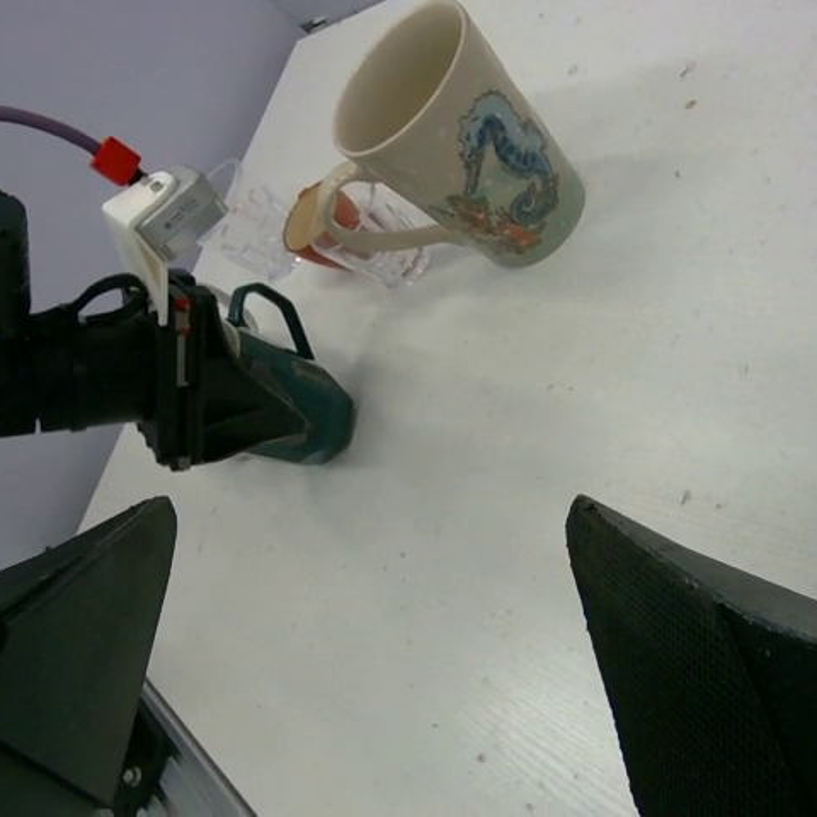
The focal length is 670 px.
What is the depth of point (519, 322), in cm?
41.1
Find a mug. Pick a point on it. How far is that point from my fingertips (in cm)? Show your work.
Where the fingertips would meet: at (366, 500), depth ≈ 14.9 cm
Mug: at (433, 123), depth ≈ 32.3 cm
Ahead = object depth − fingertip depth = 32.3 − 14.9 = 17.4 cm
Right of the fingertips ≈ 3.1 cm
Down from the fingertips ≈ -16.1 cm
Total distance = √(ahead² + right² + down²) = √(17.4² + 3.1² + (-16.1)²) = 23.9 cm
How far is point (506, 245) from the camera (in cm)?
40.7
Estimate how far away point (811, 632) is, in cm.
7.5
